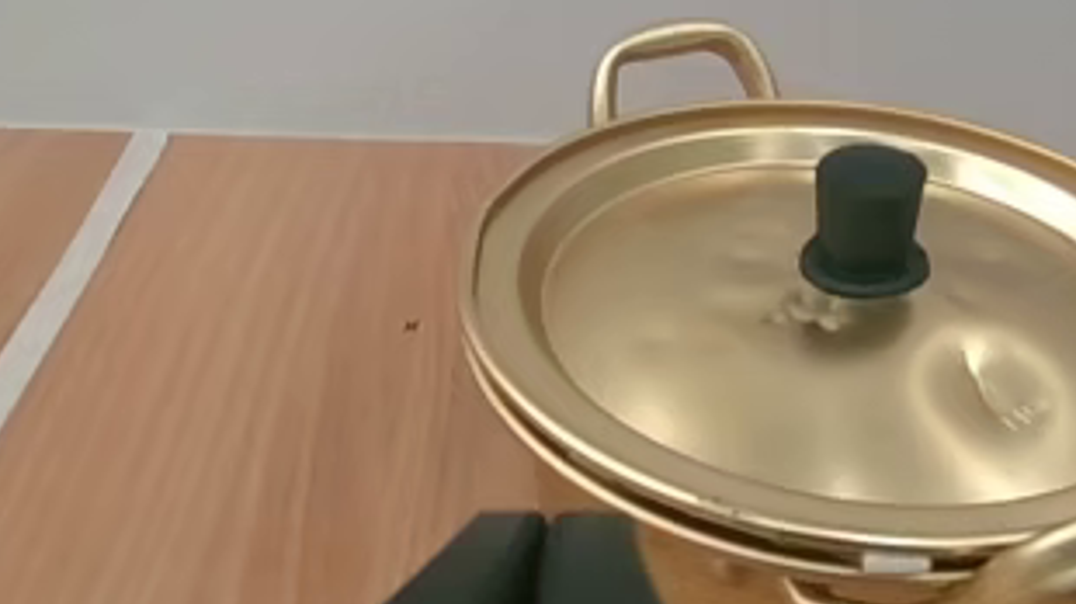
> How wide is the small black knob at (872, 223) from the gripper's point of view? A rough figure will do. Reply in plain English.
The real-world width of the small black knob at (872, 223) is close to 2 centimetres.
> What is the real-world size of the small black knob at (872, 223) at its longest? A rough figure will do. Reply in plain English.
The actual length of the small black knob at (872, 223) is close to 3 centimetres.
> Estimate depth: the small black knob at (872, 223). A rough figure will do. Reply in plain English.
The small black knob at (872, 223) is at a depth of 27 centimetres.
